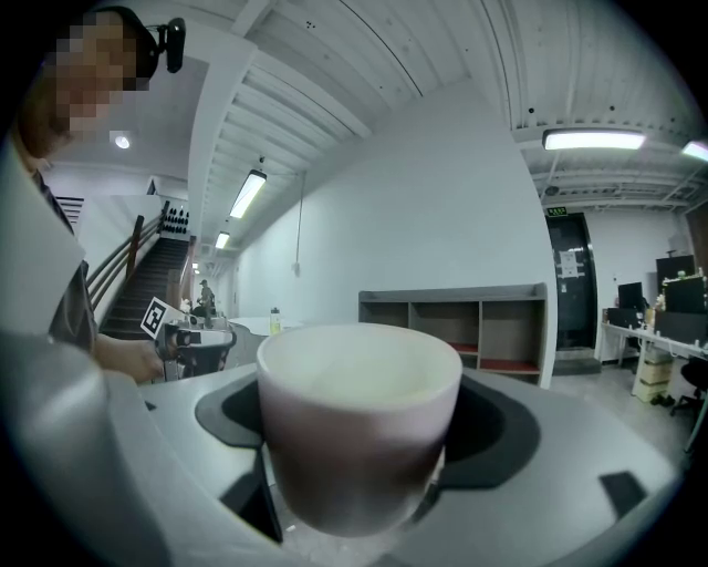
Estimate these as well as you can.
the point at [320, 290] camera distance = 1.48 meters.
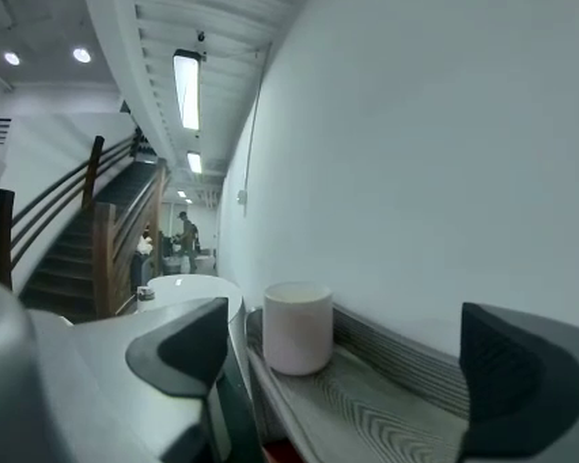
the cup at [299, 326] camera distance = 0.22 meters.
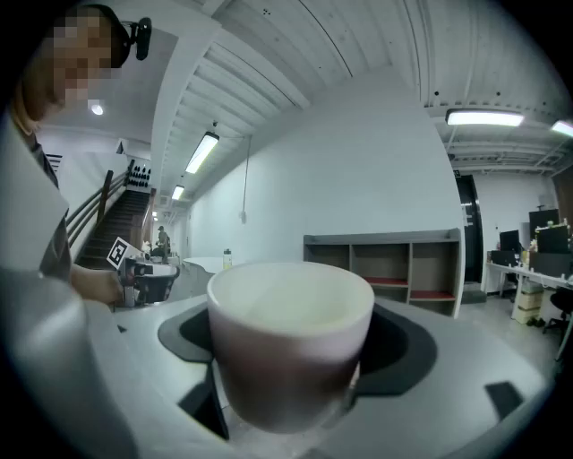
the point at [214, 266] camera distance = 1.22 meters.
